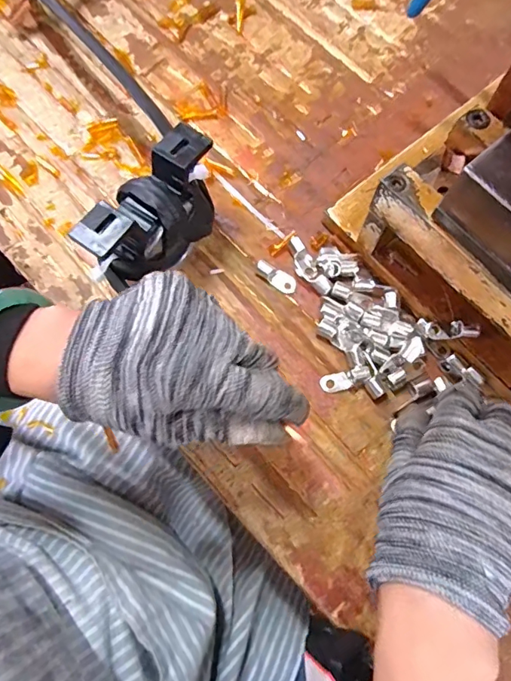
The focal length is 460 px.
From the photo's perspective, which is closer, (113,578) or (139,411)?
(139,411)

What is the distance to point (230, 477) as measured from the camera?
29.3cm

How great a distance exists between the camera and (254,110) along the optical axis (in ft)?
1.250

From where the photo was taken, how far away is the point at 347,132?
0.376m

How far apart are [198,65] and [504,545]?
41.2 cm

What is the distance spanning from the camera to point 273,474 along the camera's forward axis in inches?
11.67

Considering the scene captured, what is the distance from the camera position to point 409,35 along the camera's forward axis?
0.406 m

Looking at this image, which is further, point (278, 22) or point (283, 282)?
point (278, 22)

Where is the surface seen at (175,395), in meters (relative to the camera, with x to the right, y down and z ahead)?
(-0.033, 0.023, 0.194)

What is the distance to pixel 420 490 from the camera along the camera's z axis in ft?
0.738

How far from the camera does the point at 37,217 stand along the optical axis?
1.157ft

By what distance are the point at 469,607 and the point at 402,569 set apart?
0.030 m

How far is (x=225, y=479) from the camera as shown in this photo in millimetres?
292

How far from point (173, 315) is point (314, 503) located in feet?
0.523

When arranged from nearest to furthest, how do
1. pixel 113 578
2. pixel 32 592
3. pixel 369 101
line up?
pixel 32 592 → pixel 113 578 → pixel 369 101

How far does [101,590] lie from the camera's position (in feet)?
1.103

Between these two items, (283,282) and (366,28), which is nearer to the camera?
(283,282)

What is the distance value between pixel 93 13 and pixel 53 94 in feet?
0.321

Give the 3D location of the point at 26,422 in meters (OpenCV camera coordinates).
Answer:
(-0.209, 0.075, 0.421)

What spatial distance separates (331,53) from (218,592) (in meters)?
0.502

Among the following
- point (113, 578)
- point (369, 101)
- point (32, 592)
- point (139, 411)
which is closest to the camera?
point (139, 411)

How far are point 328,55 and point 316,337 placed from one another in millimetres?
258

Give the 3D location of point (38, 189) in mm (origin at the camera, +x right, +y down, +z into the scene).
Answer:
(-170, -118, 361)
